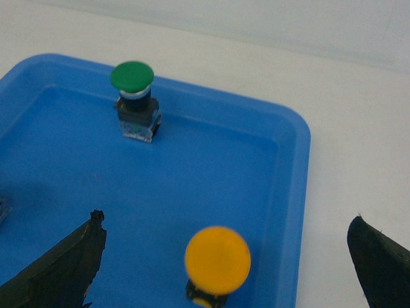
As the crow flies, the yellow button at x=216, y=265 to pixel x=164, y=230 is 4 in.
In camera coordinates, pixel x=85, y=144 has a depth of 12 in.
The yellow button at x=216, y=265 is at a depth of 7 in.
